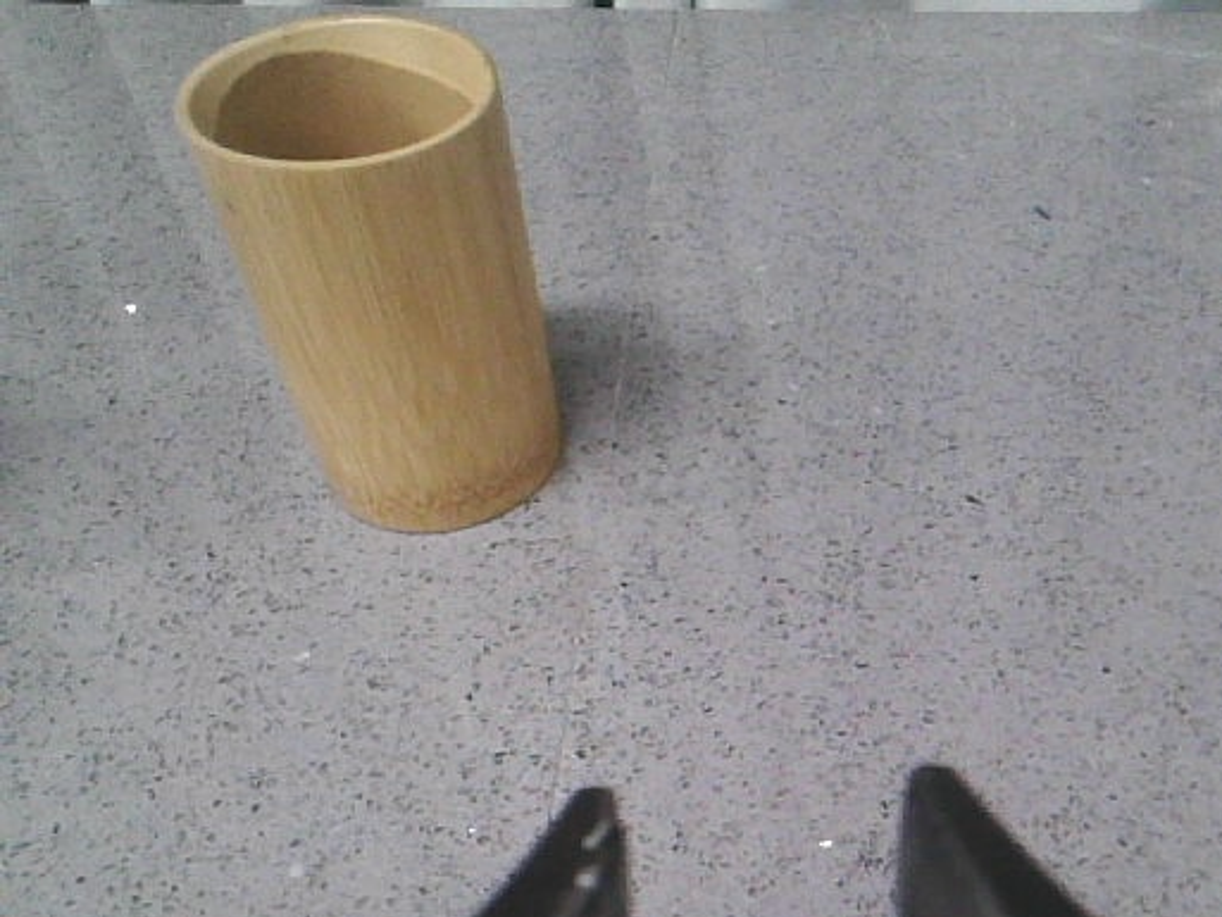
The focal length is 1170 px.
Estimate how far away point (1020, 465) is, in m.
0.39
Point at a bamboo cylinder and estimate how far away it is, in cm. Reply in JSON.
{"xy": [346, 136], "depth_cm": 34.6}
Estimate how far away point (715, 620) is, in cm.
34.9
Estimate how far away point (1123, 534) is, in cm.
37.2
